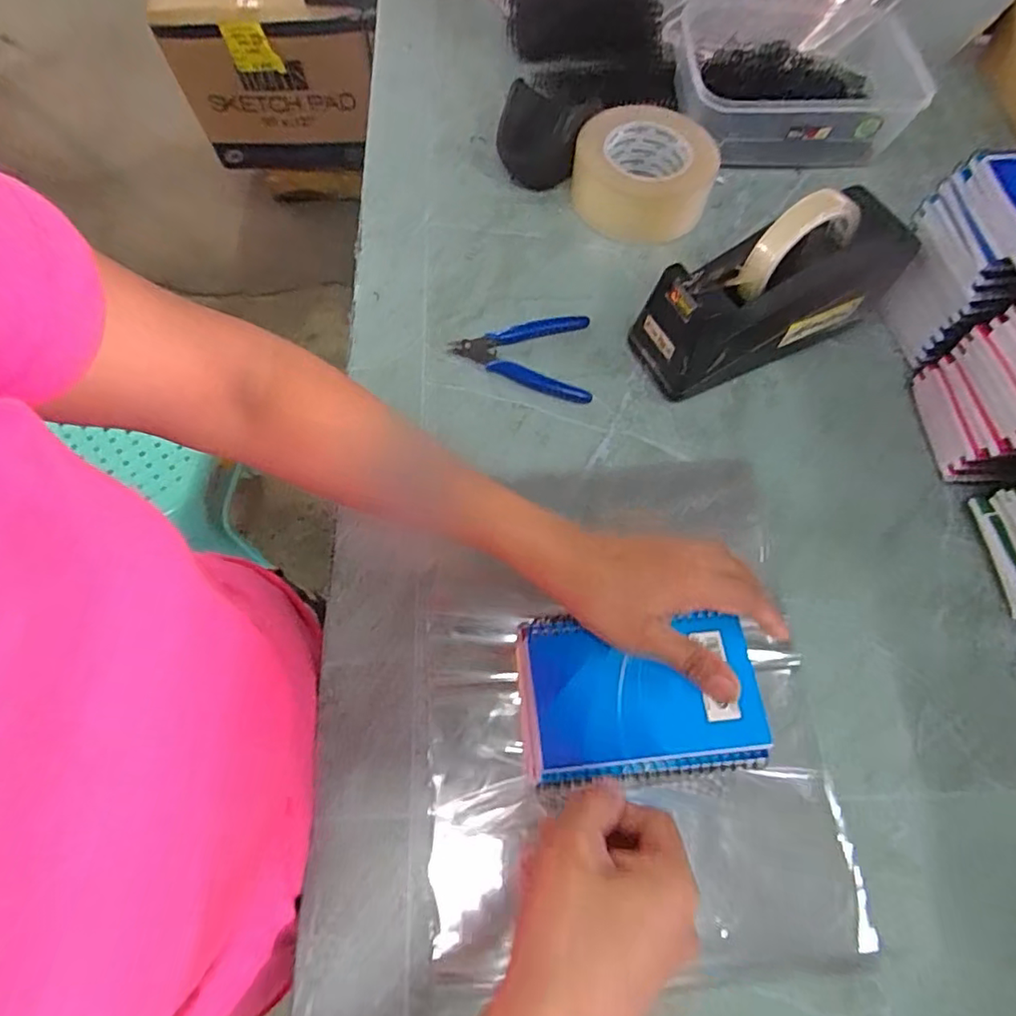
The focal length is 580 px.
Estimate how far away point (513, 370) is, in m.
0.498
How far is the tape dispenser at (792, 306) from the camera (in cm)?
46.9
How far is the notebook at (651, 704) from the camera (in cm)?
34.0
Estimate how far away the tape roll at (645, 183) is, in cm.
58.6
